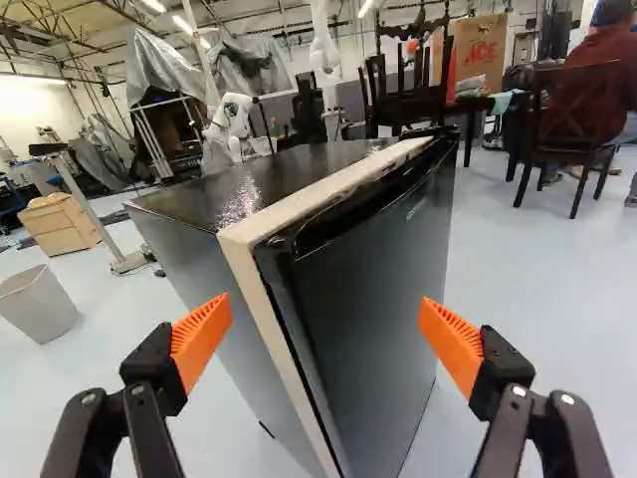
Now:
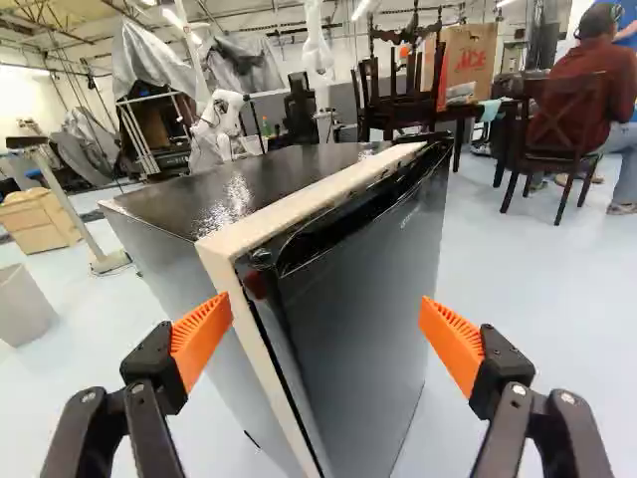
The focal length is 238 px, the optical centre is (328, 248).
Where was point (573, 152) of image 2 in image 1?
[588, 144]
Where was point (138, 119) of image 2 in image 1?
[152, 125]
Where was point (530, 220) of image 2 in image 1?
[544, 214]
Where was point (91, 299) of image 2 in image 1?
[111, 298]
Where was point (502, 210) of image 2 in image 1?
[515, 204]
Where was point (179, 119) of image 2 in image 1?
[191, 122]
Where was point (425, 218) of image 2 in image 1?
[434, 212]
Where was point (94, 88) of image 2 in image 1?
[108, 95]
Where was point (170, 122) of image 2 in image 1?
[182, 127]
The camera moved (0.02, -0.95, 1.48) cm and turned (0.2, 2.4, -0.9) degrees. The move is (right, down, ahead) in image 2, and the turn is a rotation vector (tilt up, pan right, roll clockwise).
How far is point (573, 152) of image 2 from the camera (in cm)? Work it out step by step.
Match in image 1: (588, 144)
Lens distortion: too large to triangulate
Estimated depth ≈ 152.6 cm
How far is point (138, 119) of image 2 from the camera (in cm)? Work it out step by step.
Match in image 1: (152, 125)
Lens distortion: small
Corrected for the turn = (152, 125) rotated by (-0.2, -2.4, 0.9) degrees = (138, 119)
Shift in x = 138 - 138 = 0 px, too small to triangulate
Estimated depth ≈ 411.9 cm
